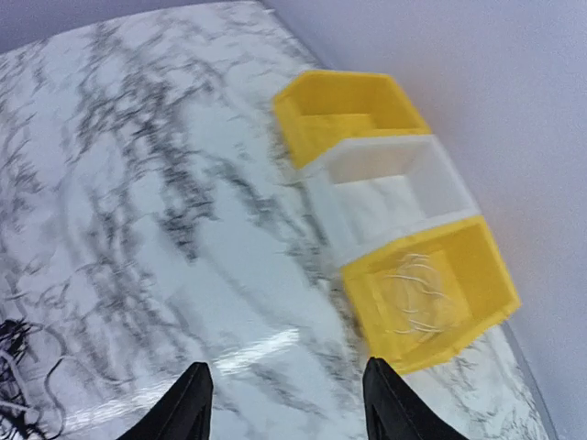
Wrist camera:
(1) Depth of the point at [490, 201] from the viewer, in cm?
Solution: 35.8 cm
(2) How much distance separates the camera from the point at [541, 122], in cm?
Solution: 26.2 cm
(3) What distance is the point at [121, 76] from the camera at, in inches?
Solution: 15.9 in
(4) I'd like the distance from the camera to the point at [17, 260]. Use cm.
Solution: 25.2 cm
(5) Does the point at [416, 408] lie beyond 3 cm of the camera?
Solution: Yep
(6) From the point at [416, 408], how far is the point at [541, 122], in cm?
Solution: 35.6 cm
